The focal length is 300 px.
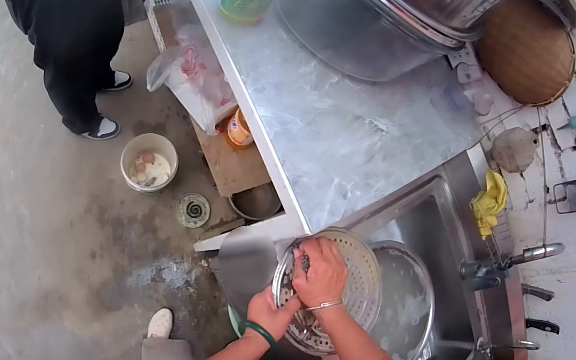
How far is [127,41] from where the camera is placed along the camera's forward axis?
1212 mm

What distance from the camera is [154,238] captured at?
112.4cm

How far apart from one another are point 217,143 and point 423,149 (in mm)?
605

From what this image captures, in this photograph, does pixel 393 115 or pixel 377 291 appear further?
pixel 377 291

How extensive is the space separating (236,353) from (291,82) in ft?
1.278

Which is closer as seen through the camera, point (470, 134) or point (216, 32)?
point (216, 32)

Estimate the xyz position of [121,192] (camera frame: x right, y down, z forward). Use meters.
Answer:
(-0.698, 0.040, 1.130)

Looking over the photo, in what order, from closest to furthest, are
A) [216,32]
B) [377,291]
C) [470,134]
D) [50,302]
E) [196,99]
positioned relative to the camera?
[216,32]
[377,291]
[470,134]
[196,99]
[50,302]

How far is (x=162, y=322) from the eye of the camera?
3.295 feet

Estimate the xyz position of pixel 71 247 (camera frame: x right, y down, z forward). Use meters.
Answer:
(-0.854, 0.251, 0.943)

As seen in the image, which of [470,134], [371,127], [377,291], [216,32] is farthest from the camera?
[470,134]

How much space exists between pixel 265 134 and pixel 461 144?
472 millimetres

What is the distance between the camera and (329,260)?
0.459 meters

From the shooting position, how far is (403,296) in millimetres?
725

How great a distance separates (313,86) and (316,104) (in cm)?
3.2

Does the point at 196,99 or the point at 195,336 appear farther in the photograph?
the point at 195,336

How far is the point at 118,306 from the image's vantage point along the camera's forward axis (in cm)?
98.1

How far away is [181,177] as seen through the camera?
1.239m

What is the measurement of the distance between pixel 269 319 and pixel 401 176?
309 mm

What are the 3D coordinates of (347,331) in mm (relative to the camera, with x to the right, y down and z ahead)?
(94, 225, 407)

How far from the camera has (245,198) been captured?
1.184 meters

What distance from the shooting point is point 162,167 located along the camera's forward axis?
3.966ft

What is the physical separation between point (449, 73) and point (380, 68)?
296mm
